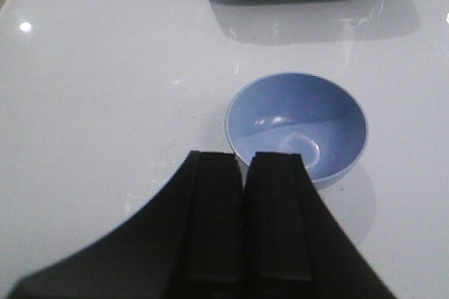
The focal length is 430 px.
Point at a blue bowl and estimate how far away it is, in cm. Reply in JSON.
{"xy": [300, 114], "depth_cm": 46.5}
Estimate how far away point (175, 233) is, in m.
0.078
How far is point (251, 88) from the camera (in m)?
0.443
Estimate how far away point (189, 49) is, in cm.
56.2
